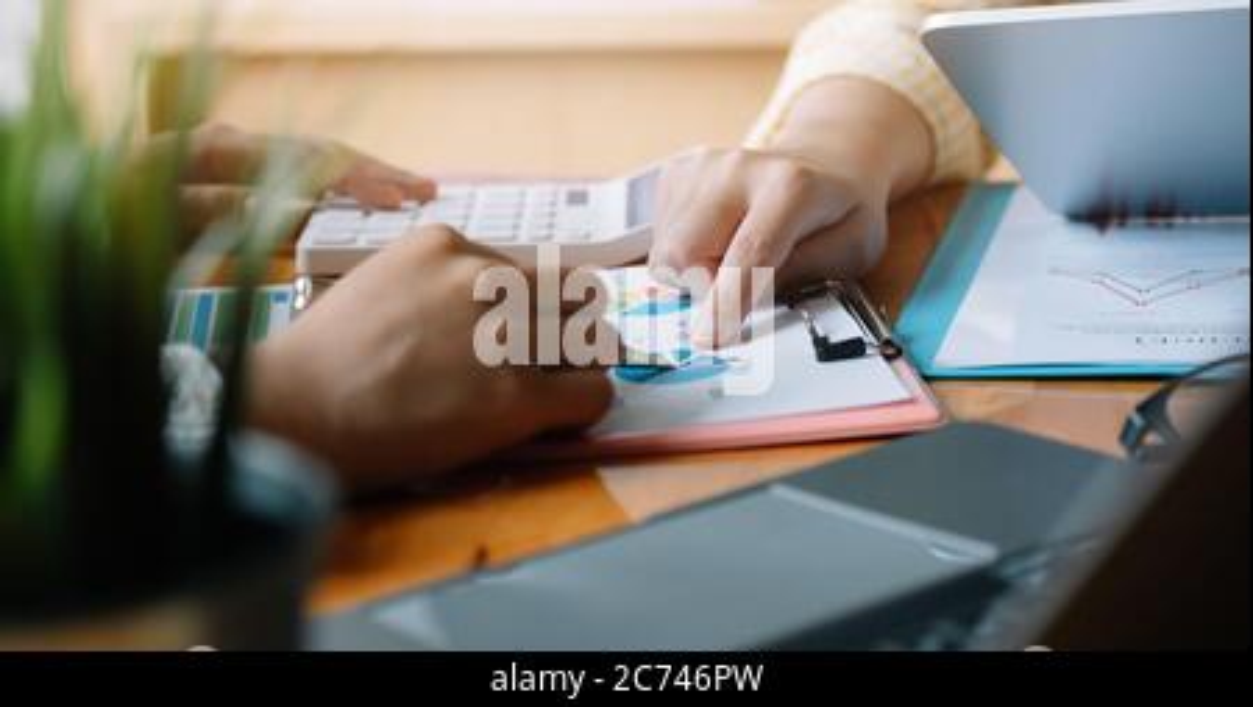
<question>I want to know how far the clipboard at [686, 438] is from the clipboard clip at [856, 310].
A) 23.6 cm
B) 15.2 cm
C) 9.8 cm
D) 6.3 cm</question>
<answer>B)</answer>
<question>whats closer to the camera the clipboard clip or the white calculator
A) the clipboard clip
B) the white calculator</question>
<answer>A)</answer>
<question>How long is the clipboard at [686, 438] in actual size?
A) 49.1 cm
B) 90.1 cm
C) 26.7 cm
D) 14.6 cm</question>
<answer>C)</answer>
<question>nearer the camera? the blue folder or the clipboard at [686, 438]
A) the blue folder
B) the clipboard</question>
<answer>B)</answer>
